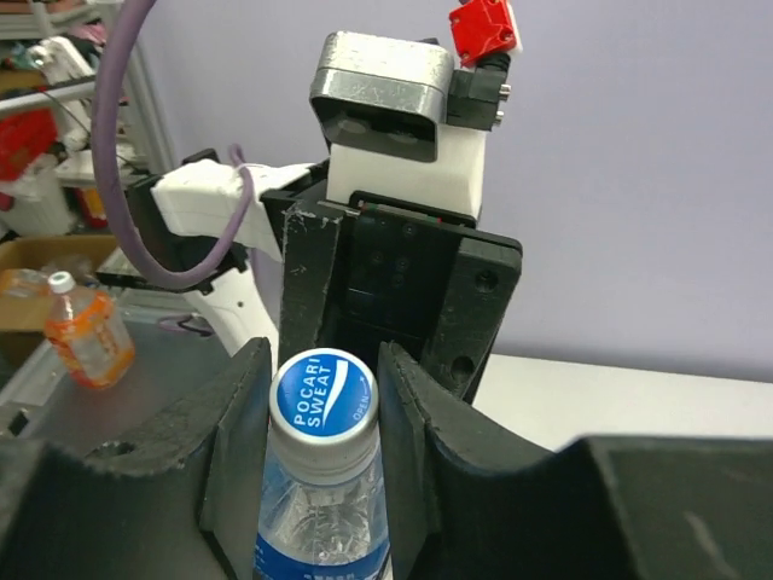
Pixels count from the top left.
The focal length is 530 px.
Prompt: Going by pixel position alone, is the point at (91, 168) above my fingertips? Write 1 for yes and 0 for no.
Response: 1.

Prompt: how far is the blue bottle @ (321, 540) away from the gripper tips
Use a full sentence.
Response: Measured from the fingertips, the blue bottle @ (321, 540) is 5.6 centimeters away.

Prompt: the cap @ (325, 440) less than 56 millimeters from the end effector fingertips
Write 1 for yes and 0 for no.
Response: 1

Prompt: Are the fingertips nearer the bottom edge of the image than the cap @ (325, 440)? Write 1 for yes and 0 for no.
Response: 0.

